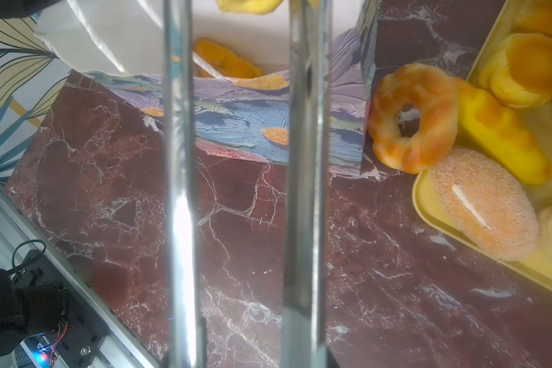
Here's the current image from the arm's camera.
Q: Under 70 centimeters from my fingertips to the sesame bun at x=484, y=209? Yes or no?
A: yes
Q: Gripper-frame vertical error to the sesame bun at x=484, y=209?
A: down by 7.3 centimeters
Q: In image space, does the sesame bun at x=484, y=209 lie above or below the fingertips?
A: above
